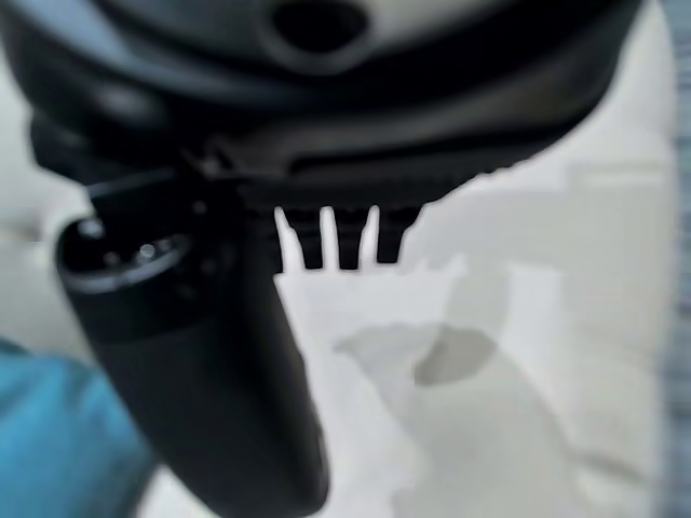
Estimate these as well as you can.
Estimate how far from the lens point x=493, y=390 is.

23.5 centimeters

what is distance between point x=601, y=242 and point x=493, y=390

13.0 centimeters

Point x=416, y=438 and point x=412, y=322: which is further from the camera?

Point x=412, y=322

